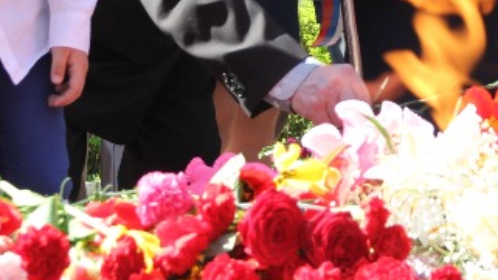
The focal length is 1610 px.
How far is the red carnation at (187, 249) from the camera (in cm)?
281.4
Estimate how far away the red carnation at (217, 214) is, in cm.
288.9
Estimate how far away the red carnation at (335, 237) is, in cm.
286.1
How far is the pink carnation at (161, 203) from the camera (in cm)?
290.8
